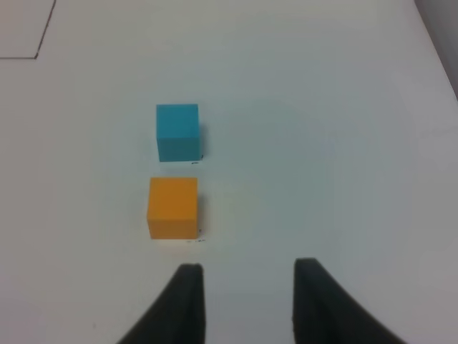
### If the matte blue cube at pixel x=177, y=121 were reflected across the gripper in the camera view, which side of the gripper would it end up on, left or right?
Right

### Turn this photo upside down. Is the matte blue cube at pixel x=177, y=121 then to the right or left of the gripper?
Right

